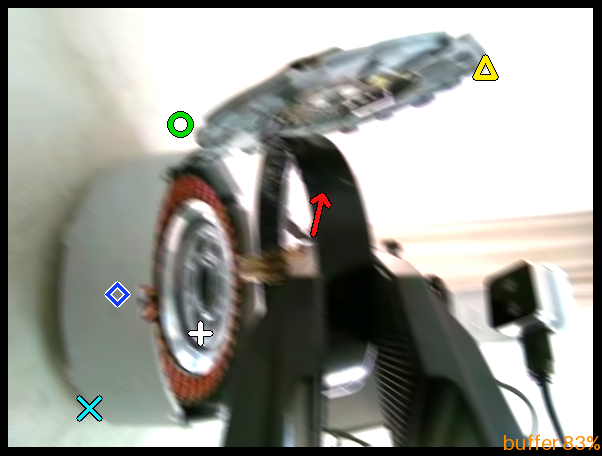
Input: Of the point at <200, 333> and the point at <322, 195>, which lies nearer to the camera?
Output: The point at <322, 195>
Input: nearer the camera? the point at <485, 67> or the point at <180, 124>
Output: The point at <485, 67>
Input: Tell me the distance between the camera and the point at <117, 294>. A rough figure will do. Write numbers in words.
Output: Nine centimetres
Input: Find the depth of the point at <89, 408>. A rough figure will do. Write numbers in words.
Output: Eleven centimetres
